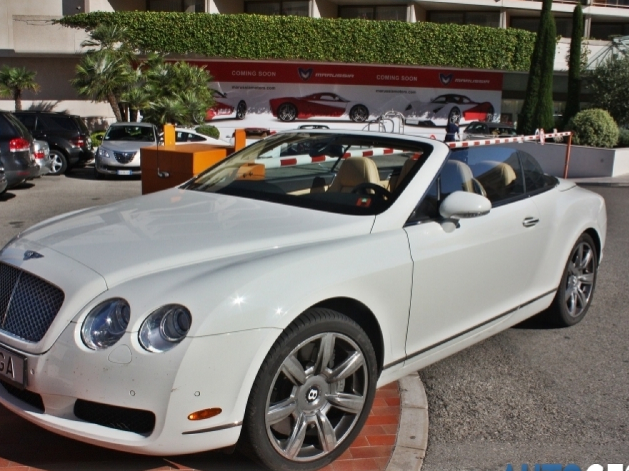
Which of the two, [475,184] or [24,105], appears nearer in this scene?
[475,184]

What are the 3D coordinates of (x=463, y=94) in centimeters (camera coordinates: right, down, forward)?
(749, -708, 3538)

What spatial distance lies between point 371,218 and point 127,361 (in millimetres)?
1570

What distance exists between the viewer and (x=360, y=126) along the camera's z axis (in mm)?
32445

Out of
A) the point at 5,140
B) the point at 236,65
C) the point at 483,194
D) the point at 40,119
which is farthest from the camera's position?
the point at 236,65

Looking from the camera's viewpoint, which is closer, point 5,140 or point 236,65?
point 5,140

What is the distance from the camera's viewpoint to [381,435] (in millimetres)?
3798

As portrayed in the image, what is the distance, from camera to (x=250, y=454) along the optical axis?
3175 mm

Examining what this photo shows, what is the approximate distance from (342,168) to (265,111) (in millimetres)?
29891

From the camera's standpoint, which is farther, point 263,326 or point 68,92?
point 68,92

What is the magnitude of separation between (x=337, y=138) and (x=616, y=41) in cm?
3457

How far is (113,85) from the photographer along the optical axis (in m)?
28.8

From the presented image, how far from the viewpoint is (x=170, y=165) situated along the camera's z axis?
7842mm

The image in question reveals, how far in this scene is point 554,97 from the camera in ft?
125

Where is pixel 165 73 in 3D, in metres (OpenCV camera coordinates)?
(-5.98, -6.53, 28.30)

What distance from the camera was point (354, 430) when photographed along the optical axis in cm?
353

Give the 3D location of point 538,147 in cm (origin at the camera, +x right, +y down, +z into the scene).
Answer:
(671, -264, 2115)

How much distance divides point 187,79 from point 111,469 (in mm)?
26270

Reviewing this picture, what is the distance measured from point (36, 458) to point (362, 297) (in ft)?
5.84

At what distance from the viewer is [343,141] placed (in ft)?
15.6

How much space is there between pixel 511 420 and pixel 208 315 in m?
2.07

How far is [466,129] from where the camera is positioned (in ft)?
110

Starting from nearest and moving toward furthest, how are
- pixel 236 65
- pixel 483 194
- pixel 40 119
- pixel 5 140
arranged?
pixel 483 194 < pixel 5 140 < pixel 40 119 < pixel 236 65
